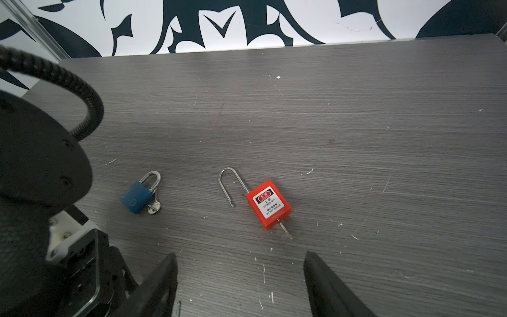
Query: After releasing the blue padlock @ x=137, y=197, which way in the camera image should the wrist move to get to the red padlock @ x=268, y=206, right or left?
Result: right
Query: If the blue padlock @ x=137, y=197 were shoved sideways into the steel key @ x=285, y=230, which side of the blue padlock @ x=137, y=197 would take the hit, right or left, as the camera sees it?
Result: right
